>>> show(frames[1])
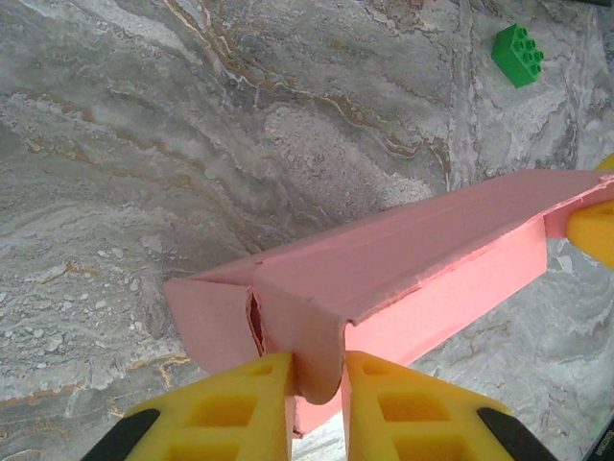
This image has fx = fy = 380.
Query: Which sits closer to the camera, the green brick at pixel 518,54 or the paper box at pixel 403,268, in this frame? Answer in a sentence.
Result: For the green brick at pixel 518,54 versus the paper box at pixel 403,268, closer to the camera is the paper box.
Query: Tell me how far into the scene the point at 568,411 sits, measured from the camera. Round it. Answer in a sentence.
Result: The point at 568,411 appears at a camera distance of 39 centimeters.
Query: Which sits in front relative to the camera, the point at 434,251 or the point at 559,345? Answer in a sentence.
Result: From the camera's viewpoint, the closer of the point at 434,251 and the point at 559,345 is the point at 434,251.
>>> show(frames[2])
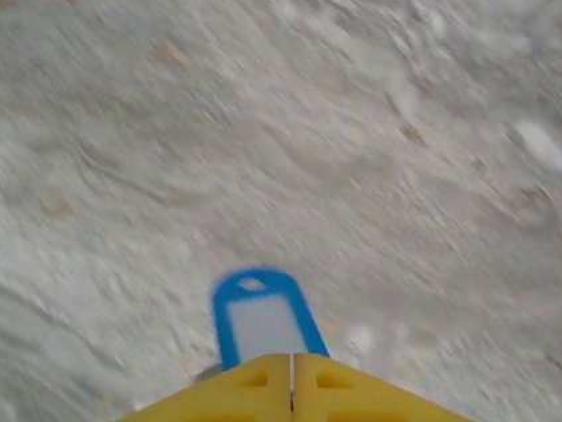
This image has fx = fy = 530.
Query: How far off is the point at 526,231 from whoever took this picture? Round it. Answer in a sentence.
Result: The point at 526,231 has a depth from the camera of 22 centimeters.
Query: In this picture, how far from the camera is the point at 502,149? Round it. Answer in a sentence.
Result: From the look of it, the point at 502,149 is 22 centimeters from the camera.
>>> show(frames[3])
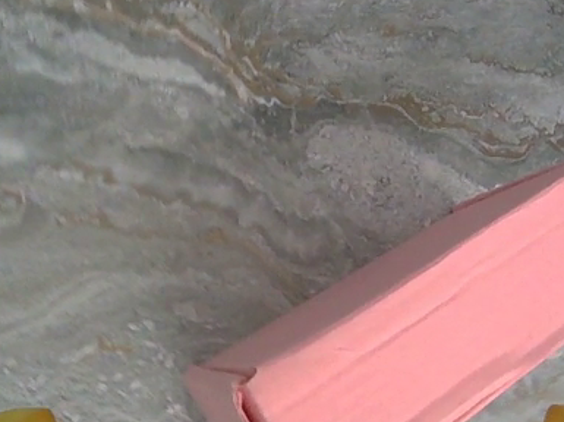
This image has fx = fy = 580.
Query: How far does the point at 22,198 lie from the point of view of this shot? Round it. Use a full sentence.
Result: The distance between the camera and the point at 22,198 comes out to 23 centimeters.
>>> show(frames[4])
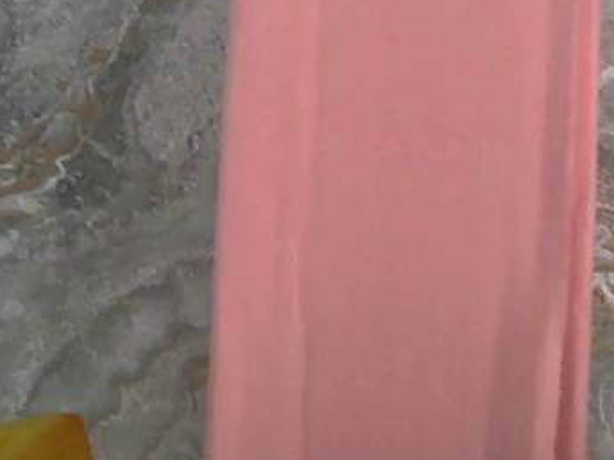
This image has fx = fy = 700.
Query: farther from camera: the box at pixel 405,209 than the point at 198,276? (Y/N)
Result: N
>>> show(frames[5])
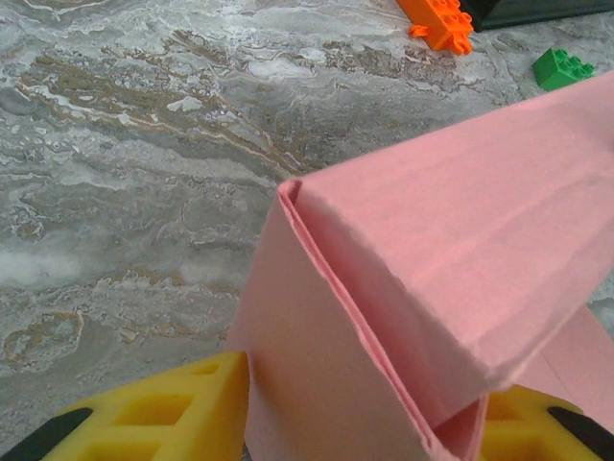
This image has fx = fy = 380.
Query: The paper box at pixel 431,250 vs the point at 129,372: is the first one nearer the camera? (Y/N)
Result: Y
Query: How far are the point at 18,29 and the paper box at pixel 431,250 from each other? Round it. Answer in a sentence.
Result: Measured point to point, the point at 18,29 and the paper box at pixel 431,250 are 20 centimeters apart.
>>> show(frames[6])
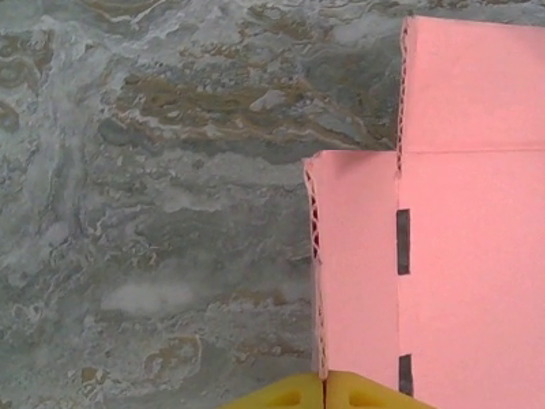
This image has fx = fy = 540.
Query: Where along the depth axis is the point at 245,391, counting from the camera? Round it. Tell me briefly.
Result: The point at 245,391 is at a depth of 20 centimeters.
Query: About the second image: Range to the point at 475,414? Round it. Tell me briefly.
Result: The camera depth at the point at 475,414 is 22 centimeters.
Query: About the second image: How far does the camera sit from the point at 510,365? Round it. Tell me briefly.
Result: The point at 510,365 is at a depth of 23 centimeters.
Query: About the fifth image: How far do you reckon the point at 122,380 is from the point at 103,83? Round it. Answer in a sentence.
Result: A string stretched from the point at 122,380 to the point at 103,83 would measure 13 centimeters.
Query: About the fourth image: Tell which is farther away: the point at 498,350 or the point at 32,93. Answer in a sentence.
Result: Of the point at 498,350 and the point at 32,93, the one farther from the camera is the point at 32,93.
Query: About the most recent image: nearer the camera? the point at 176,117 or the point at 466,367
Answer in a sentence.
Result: Looking at the point at 176,117 and the point at 466,367, the camera sits closer to the point at 466,367.
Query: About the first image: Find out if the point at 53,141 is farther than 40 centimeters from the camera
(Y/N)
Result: N
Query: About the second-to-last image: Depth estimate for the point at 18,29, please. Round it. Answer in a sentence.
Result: The estimated depth of the point at 18,29 from the camera is 16 centimeters.
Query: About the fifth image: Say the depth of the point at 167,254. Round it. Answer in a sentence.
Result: The photo places the point at 167,254 at a depth of 15 centimeters.
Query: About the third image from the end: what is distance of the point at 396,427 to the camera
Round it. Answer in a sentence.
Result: From the look of it, the point at 396,427 is 8 centimeters from the camera.
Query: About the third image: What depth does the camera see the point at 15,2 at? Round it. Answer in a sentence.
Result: Measured from the camera, the point at 15,2 is 24 centimeters away.
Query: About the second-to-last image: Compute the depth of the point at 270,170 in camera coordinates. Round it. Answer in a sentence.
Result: The distance from the camera to the point at 270,170 is 18 centimeters.
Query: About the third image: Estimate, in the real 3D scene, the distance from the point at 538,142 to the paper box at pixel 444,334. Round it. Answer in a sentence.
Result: The direct distance between the point at 538,142 and the paper box at pixel 444,334 works out to 19 centimeters.
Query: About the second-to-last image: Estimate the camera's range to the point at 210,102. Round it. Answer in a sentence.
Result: The photo places the point at 210,102 at a depth of 19 centimeters.
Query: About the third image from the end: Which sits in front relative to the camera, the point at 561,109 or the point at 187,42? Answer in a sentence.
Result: In the comparison between the point at 561,109 and the point at 187,42, the closer to the camera is the point at 561,109.
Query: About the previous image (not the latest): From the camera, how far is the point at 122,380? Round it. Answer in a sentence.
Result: Looking through the camera, the point at 122,380 is about 12 centimeters away.
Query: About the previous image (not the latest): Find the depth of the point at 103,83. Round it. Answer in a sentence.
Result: The point at 103,83 appears at a camera distance of 17 centimeters.
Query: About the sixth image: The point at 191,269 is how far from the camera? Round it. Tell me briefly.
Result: The point at 191,269 is at a depth of 21 centimeters.
